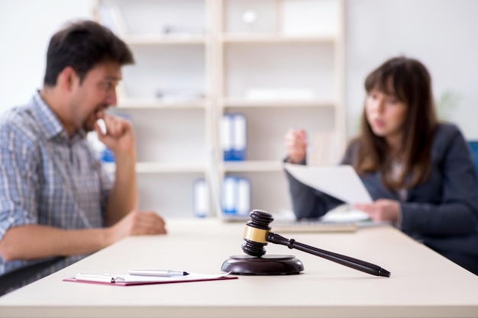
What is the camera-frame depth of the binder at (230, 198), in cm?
605.2
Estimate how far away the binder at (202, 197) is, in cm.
615.7
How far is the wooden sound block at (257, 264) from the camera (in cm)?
182.9
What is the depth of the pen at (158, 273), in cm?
176.5
